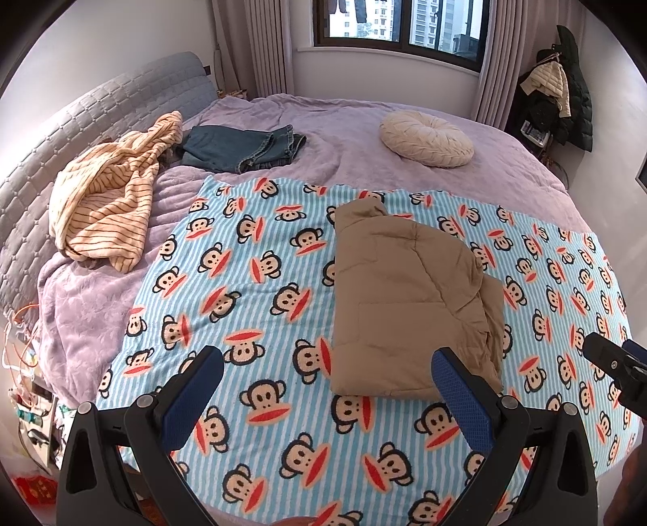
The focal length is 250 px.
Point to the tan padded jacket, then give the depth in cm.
(409, 300), 35.4 cm
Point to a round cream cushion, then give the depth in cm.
(427, 140), 70.6 cm
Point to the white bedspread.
I don't see a white bedspread.
